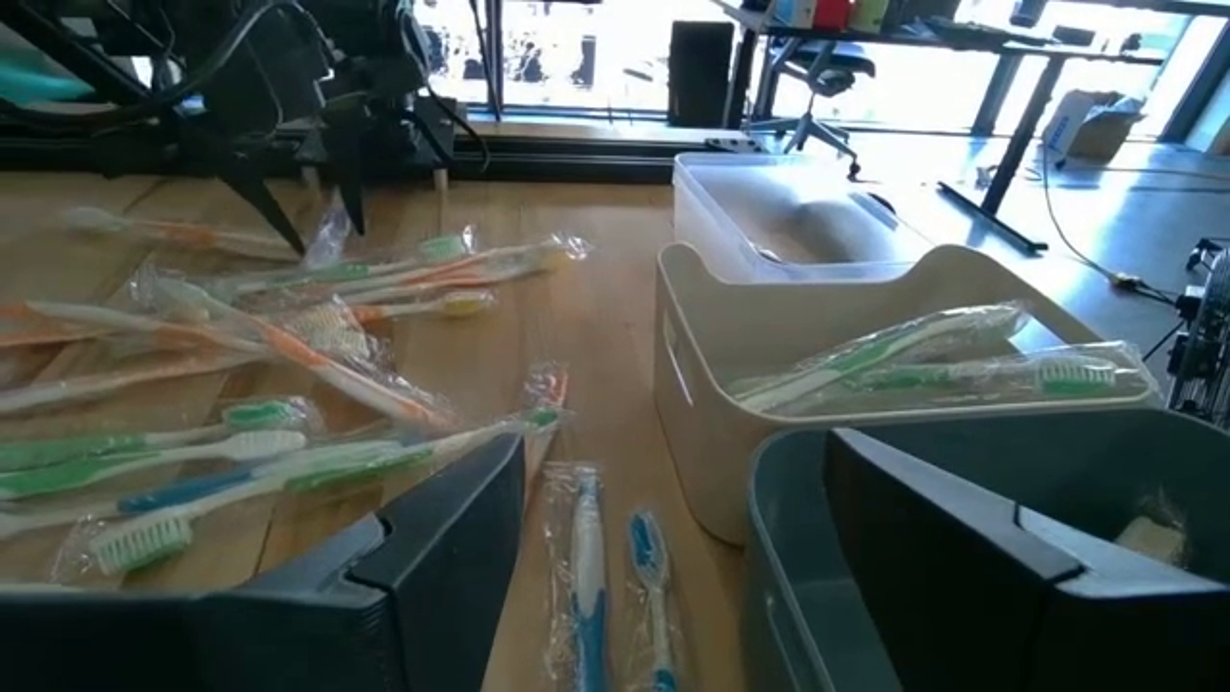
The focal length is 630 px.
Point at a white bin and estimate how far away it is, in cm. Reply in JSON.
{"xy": [762, 204], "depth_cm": 51.8}
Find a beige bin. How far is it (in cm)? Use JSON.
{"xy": [737, 329], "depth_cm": 35.5}
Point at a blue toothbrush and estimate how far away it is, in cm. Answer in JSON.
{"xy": [646, 541], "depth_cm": 25.3}
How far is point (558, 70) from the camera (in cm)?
347.9
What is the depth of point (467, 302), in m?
0.388
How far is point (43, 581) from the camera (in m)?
0.222
